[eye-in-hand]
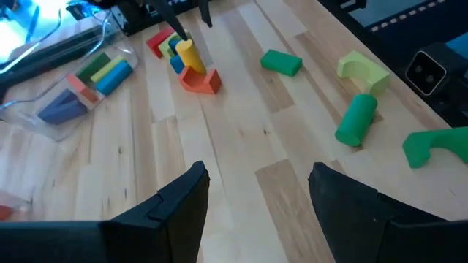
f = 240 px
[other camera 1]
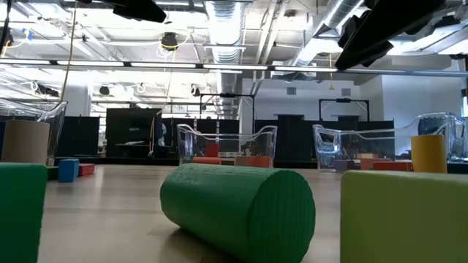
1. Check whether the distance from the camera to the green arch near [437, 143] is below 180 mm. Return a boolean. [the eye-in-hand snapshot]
false
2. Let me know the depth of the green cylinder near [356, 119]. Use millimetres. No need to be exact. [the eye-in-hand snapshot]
~275 mm
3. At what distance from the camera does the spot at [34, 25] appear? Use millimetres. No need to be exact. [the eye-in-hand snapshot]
~2862 mm
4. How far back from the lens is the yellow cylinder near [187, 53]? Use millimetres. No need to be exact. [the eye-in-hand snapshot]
~381 mm
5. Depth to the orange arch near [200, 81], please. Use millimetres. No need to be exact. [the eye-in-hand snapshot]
~397 mm
